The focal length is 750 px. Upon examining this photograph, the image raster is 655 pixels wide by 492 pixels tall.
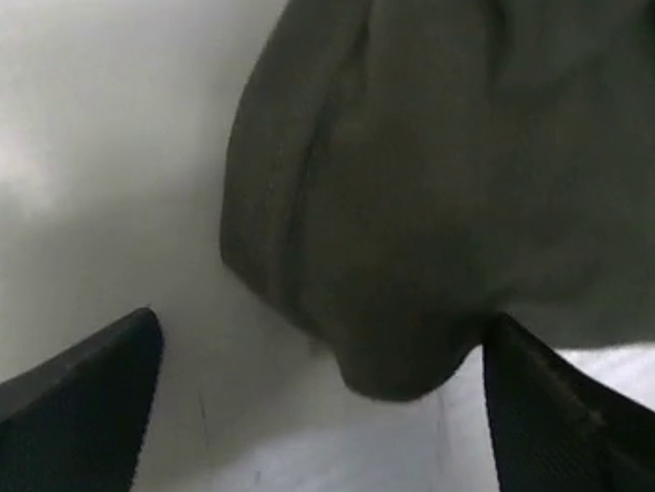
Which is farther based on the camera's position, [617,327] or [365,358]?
[617,327]

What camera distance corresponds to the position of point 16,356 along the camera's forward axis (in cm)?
14.6

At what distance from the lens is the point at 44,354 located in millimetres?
148

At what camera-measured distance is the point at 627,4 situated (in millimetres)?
140

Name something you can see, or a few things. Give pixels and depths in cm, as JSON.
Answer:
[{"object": "shorts", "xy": [393, 350], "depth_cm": 15.1}]

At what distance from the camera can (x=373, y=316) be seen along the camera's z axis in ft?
0.489

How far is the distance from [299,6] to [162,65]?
0.097 feet

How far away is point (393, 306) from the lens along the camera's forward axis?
0.489ft

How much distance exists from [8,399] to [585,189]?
11.9cm

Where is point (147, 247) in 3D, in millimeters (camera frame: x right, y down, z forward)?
(-36, 0, 151)

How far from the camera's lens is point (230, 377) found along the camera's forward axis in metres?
0.158

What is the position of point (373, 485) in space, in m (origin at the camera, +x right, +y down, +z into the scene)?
(0.010, 0.054, 0.169)

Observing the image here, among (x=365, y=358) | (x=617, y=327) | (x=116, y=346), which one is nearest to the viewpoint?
(x=116, y=346)

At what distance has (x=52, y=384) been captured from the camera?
0.344 ft

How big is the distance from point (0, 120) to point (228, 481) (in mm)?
86

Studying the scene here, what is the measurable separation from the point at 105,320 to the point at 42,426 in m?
0.052

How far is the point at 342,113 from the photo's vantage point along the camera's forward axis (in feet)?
0.475

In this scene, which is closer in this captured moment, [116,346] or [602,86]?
[116,346]
